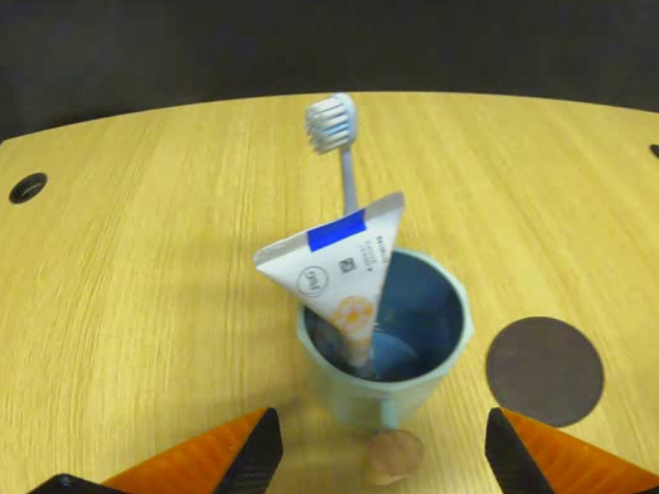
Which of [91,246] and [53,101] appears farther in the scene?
[53,101]

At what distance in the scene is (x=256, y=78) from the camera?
0.48 metres

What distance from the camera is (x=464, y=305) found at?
187mm

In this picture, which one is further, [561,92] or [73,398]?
[561,92]

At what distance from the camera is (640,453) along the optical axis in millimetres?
197

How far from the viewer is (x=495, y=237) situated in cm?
35.4

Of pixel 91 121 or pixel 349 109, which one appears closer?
pixel 349 109

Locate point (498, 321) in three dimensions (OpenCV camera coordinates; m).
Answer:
(0.131, 0.067, 0.291)

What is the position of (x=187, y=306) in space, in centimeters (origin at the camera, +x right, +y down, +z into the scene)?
(-11.6, 5.4, 30.9)

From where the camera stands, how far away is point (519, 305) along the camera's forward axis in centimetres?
30.1

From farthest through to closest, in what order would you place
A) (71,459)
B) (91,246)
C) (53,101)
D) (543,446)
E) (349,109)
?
(53,101)
(91,246)
(71,459)
(349,109)
(543,446)

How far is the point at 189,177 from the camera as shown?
427 millimetres

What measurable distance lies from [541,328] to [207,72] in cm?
50.3

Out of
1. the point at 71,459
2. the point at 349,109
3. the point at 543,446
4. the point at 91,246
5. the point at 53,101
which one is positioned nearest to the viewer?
the point at 543,446

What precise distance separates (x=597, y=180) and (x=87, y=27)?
693 mm

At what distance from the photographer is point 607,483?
72 millimetres

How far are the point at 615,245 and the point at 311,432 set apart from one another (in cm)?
35.9

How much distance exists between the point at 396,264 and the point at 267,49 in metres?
0.38

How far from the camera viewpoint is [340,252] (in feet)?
0.46

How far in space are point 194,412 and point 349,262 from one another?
19.1cm

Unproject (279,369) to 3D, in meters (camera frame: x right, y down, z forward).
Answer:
(-0.037, 0.098, 0.272)

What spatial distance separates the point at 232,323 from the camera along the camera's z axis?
29.9 cm

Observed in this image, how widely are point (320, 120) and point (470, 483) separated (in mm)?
252
